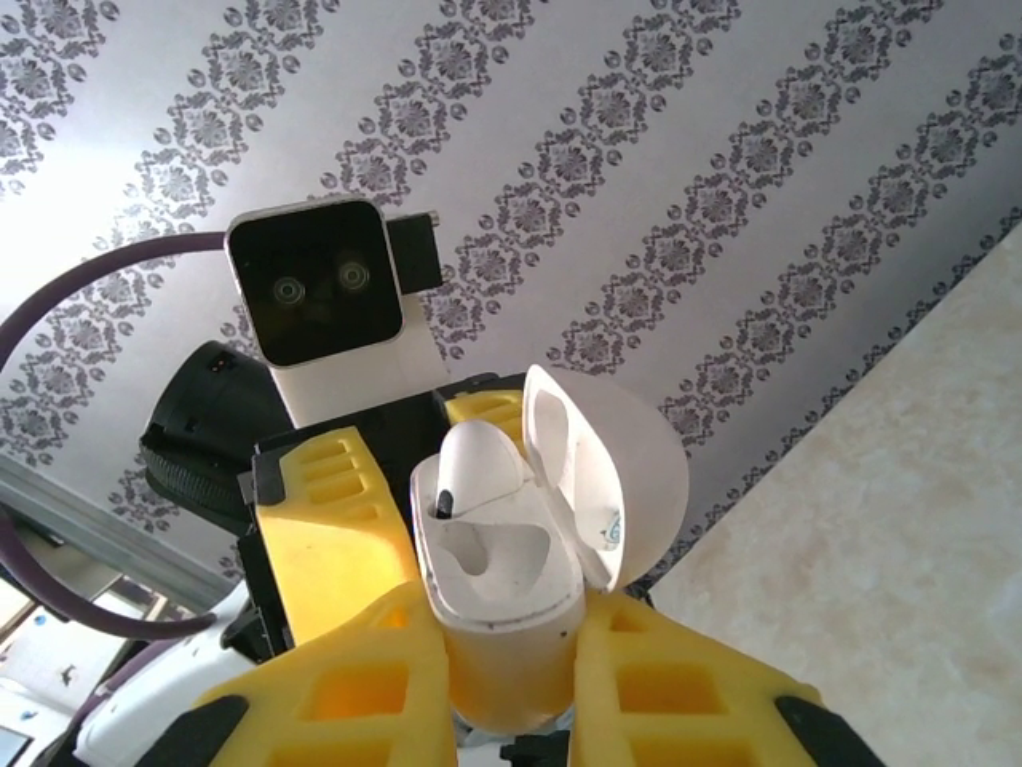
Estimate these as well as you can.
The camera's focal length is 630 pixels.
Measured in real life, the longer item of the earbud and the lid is the lid.
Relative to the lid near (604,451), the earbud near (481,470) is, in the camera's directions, 1.7 centimetres to the left, 0.4 centimetres down and 1.4 centimetres forward.
